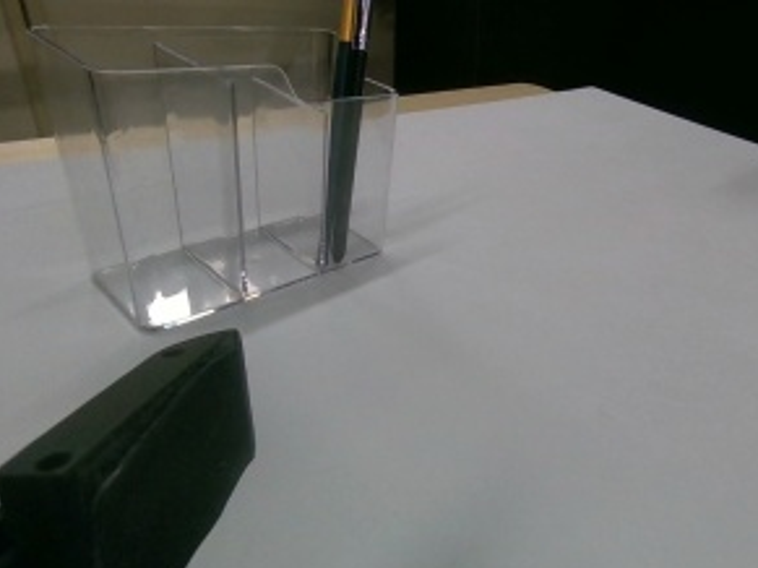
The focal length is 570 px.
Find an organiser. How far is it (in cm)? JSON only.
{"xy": [191, 110], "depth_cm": 19.4}
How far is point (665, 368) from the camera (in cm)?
26.6
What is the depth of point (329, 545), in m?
0.167
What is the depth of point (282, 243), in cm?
25.2
